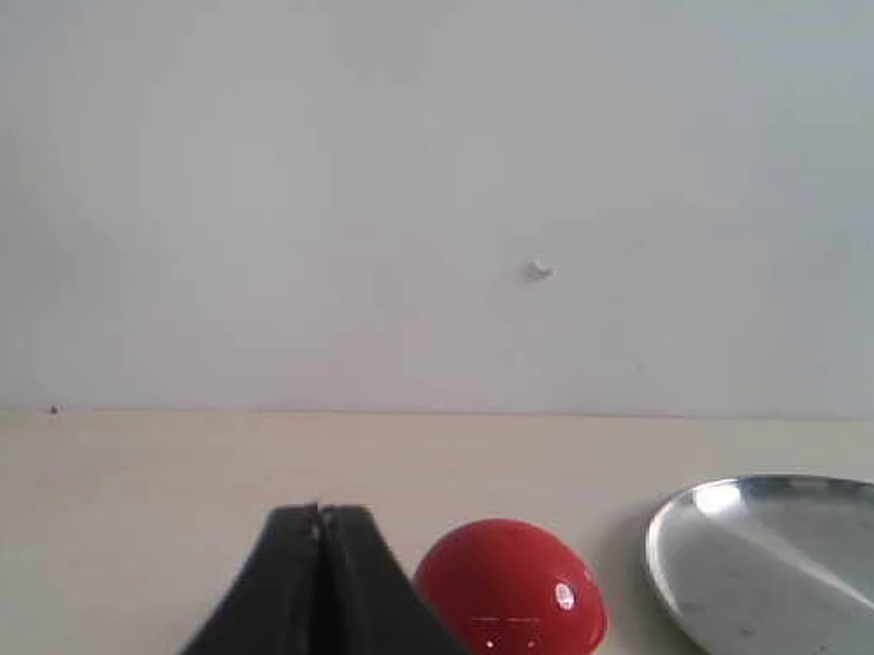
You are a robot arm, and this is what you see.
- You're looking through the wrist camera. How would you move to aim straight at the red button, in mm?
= 89 right; 176 down
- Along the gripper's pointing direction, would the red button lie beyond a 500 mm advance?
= Nope
